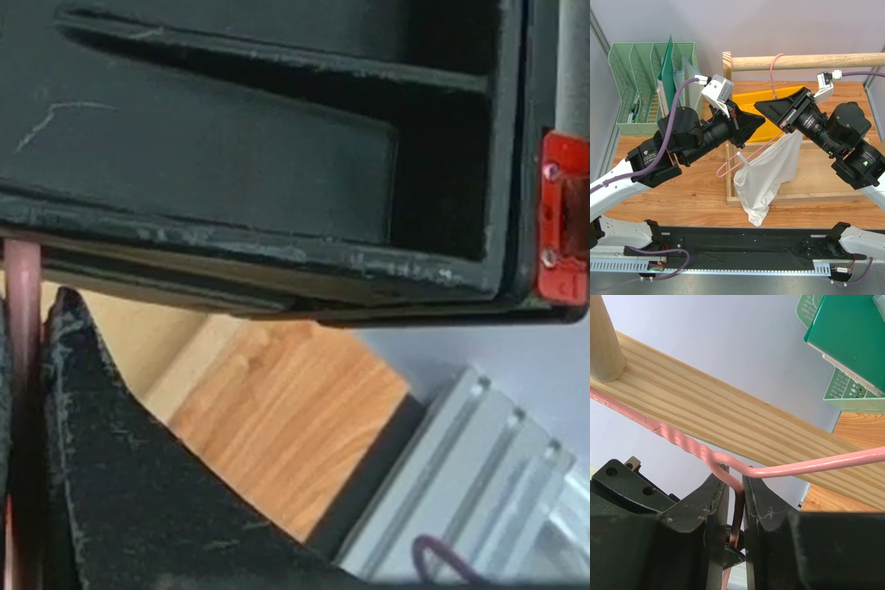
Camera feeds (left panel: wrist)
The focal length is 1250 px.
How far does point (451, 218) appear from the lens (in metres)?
0.15

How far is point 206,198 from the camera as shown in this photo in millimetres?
138

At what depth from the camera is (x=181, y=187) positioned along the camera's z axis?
0.14 m

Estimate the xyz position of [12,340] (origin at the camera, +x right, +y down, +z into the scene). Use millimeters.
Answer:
(-29, 5, 126)

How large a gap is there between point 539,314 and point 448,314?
10 mm

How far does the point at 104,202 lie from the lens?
13.1 cm

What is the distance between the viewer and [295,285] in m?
0.15

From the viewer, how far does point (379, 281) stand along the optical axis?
0.469ft

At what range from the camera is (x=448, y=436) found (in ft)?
2.76

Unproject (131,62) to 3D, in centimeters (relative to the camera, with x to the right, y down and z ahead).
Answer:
(-1.8, -2.5, 13.4)

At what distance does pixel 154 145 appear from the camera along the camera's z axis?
0.444 feet

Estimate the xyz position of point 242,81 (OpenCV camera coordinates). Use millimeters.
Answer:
(-6, -24, 142)

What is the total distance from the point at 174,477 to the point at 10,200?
4.4 centimetres

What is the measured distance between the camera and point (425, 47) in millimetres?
154
